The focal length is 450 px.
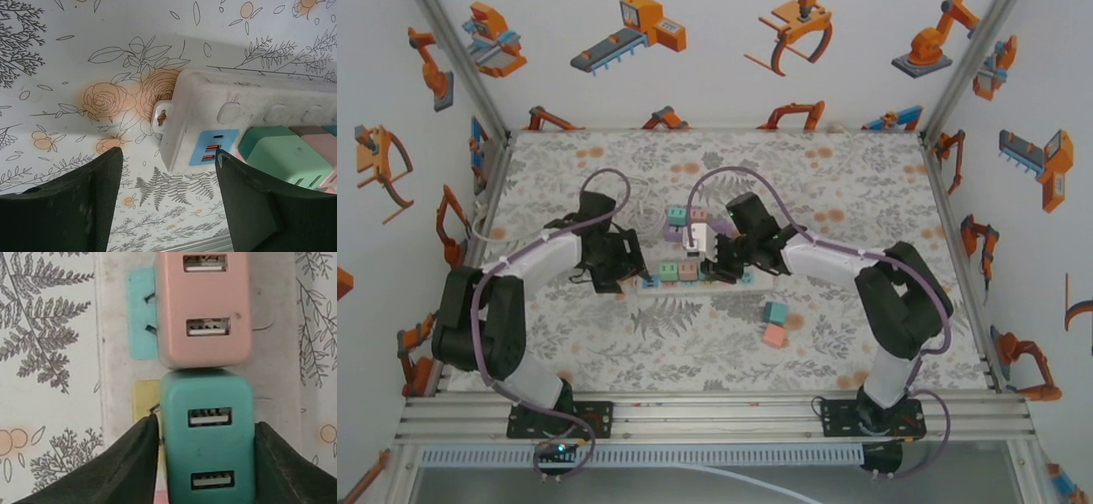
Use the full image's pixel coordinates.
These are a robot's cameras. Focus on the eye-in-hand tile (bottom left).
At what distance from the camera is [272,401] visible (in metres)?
0.173

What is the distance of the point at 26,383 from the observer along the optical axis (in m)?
0.198

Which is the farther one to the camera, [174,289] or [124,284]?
[124,284]

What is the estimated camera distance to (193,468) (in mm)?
125

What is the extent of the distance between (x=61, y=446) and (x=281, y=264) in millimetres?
120

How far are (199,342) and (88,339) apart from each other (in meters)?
0.085

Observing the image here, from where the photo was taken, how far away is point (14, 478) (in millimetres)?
199

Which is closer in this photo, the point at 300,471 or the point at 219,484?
the point at 300,471

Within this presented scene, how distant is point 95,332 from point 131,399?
4.4 cm

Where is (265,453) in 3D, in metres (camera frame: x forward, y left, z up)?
(0.112, -0.025, -0.019)

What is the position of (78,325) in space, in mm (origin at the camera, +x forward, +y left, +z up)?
(198, 39, 23)

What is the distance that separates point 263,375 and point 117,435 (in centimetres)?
6.0

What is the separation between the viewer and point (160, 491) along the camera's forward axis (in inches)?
6.74

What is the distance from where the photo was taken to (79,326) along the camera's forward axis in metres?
0.198

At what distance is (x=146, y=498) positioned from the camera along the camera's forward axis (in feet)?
0.404

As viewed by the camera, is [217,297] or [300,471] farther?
[217,297]

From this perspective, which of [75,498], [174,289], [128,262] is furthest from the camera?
[128,262]

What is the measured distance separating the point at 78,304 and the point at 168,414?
0.092 metres

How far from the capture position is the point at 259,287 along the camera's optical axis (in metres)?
0.171

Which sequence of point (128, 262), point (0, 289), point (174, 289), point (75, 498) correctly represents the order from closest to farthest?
point (75, 498), point (174, 289), point (128, 262), point (0, 289)

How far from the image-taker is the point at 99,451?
0.201 meters

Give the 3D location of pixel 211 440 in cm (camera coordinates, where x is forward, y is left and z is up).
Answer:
(12.5, -1.2, -1.7)

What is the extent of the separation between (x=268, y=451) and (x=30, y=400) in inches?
4.76
